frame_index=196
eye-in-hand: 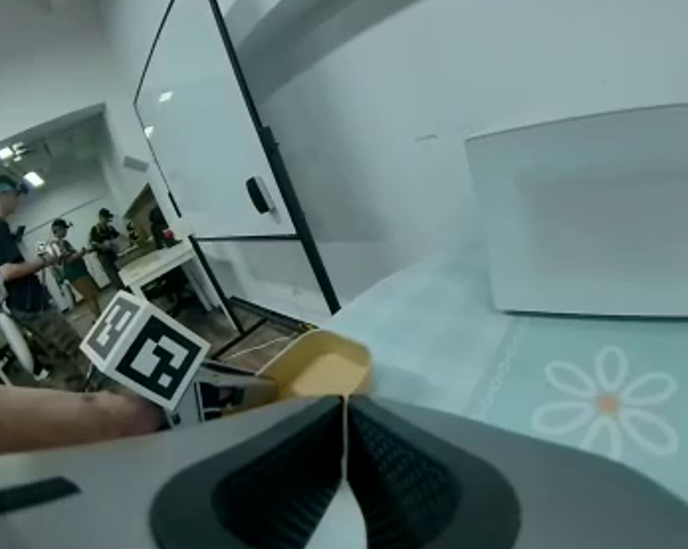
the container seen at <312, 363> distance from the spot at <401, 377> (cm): 11.8
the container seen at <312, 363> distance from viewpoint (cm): 38.3
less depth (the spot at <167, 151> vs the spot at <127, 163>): spot at <167, 151>
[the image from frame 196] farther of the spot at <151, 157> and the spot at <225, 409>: spot at <151, 157>
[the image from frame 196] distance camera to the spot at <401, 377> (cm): 38.1
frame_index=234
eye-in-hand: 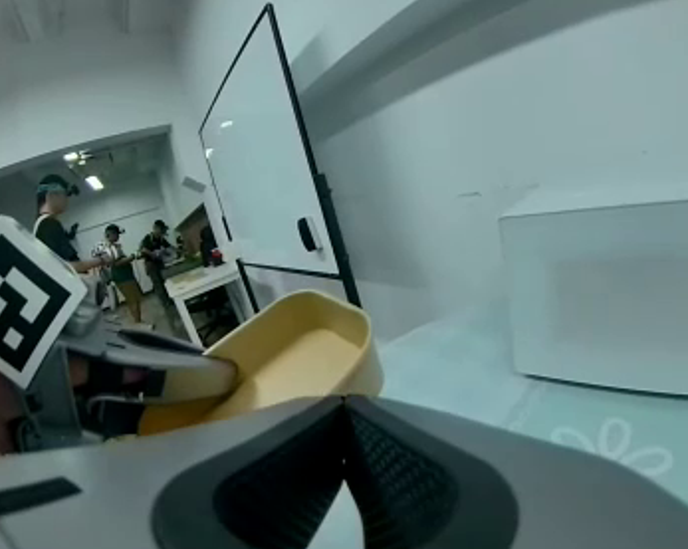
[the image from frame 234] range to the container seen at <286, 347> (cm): 25.5
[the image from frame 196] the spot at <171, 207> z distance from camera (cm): 228.3
